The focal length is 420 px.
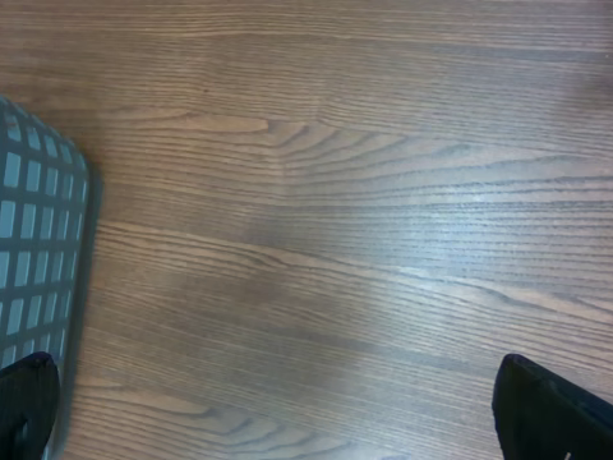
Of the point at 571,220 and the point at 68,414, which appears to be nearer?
the point at 571,220

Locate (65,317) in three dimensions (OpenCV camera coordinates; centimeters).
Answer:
(-22.1, 8.0, 36.0)

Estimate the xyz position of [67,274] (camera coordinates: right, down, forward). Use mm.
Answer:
(-214, 39, 352)

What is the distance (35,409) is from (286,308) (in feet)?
1.049

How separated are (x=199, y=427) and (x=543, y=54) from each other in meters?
0.466

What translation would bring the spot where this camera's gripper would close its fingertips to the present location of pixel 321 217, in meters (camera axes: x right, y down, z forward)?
(0.022, -0.045, 0.299)

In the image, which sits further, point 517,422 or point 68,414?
point 68,414

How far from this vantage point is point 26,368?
0.076 m

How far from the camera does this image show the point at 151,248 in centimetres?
40.8

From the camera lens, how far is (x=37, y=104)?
434 mm

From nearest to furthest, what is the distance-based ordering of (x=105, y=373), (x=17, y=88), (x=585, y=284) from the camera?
1. (x=585, y=284)
2. (x=105, y=373)
3. (x=17, y=88)

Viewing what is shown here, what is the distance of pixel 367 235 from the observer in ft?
1.272

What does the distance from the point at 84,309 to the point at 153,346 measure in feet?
0.281

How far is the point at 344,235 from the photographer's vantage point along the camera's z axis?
39.0 centimetres

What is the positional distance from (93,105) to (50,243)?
17.9 cm

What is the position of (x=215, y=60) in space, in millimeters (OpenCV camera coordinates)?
(-94, -172, 416)

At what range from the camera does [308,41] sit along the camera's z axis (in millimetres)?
407

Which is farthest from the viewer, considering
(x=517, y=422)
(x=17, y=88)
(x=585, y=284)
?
(x=17, y=88)

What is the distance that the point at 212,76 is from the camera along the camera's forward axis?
0.415 metres

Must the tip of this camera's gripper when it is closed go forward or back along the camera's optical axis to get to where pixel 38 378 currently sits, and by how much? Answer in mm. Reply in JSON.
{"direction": "back", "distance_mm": 18}

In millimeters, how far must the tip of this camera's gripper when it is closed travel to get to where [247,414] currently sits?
329

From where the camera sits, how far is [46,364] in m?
0.079

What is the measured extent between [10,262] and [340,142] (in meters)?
0.290

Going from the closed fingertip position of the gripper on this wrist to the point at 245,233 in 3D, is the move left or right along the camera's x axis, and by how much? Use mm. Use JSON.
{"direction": "left", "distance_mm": 50}

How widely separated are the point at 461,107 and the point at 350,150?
10.5 centimetres

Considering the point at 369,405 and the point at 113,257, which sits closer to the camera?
the point at 369,405

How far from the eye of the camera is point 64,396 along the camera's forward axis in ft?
0.282
